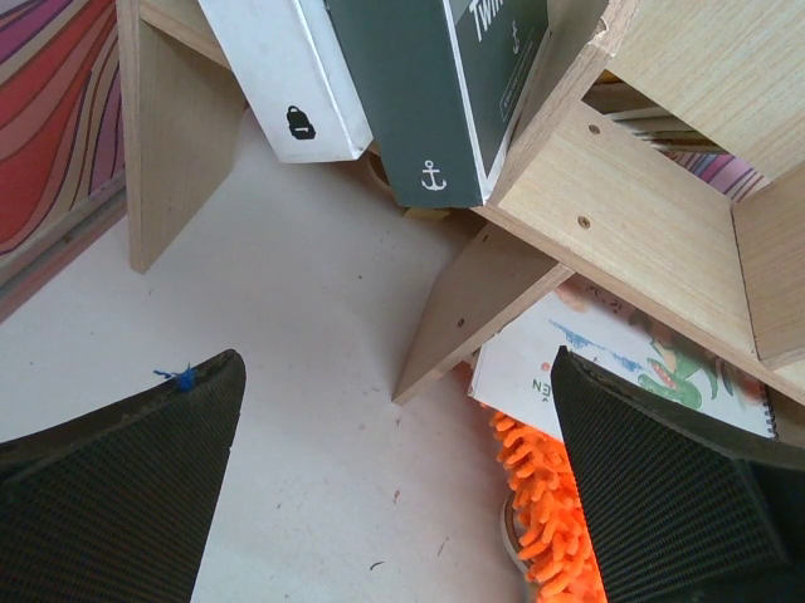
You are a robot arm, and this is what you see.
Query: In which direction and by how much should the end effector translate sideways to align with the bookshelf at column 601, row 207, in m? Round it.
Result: Right 0.12 m
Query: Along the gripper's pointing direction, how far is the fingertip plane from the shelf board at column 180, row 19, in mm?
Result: 158 mm
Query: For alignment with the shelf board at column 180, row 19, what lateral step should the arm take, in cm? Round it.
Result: Left 10 cm
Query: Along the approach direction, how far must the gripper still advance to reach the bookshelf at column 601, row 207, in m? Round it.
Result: 0.15 m
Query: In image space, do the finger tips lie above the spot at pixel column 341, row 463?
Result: Yes
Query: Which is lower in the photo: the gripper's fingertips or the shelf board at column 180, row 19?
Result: The gripper's fingertips
